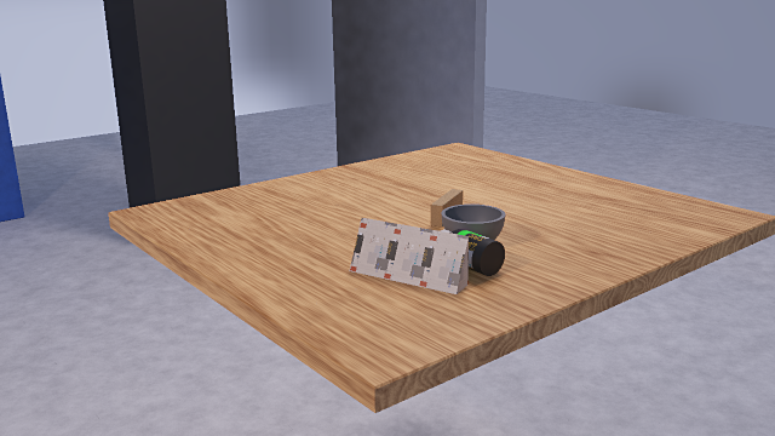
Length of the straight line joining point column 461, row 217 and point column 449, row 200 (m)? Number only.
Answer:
0.073
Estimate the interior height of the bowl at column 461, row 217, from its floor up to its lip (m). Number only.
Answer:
0.040
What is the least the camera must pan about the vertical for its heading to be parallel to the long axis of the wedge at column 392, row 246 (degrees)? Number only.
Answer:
59
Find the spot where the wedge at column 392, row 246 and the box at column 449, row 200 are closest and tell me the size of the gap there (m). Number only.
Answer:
0.185
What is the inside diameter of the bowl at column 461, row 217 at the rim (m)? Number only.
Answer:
0.081
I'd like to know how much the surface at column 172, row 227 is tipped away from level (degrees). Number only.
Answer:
0
